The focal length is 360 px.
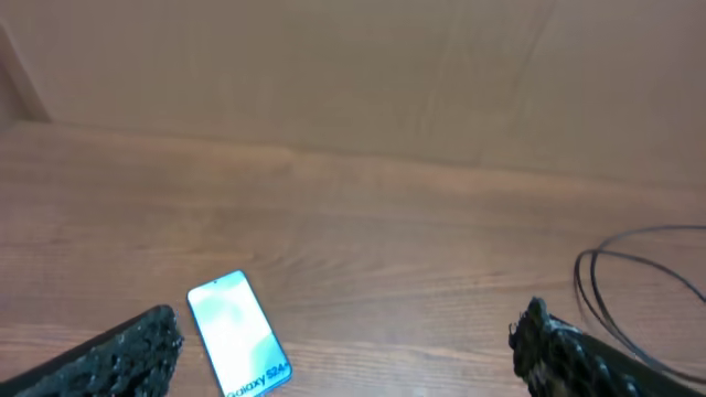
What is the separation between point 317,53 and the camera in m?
0.56

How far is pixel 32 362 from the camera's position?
37.8 centimetres

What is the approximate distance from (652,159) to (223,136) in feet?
2.80

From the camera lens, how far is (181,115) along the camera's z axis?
0.64 m

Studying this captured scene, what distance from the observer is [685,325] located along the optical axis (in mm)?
517

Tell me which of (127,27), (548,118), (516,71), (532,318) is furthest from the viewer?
(548,118)

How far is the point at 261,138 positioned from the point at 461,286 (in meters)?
0.44

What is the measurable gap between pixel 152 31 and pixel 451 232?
55.7 cm

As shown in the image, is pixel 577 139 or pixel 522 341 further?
pixel 577 139

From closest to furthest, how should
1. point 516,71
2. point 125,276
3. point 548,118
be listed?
1. point 125,276
2. point 516,71
3. point 548,118

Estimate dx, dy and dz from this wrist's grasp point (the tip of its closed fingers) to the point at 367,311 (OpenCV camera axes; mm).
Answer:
(19, 113, 373)

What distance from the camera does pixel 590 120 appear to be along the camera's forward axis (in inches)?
25.88

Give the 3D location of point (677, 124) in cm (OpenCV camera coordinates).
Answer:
(60.3, -14.0, 66.1)

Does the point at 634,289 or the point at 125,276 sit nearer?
the point at 125,276

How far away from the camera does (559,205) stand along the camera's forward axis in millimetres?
666

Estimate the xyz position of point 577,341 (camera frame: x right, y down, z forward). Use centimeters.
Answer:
(4.6, 2.9, 7.4)

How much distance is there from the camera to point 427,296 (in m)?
0.50

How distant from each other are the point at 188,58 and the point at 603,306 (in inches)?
28.93

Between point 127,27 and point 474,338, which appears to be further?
point 127,27

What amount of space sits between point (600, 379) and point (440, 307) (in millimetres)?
441

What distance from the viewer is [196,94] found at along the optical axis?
608 millimetres

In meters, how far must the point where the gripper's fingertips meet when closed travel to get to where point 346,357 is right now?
0.36

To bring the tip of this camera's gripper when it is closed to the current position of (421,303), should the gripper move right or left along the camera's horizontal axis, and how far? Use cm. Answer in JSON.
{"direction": "right", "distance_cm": 9.3}

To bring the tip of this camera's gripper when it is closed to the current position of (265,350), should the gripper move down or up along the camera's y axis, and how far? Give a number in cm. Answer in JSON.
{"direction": "down", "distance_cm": 13.9}

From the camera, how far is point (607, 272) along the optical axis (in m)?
0.57

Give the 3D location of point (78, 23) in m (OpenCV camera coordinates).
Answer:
(-0.407, -0.260, 0.525)

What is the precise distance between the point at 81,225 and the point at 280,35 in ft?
1.31
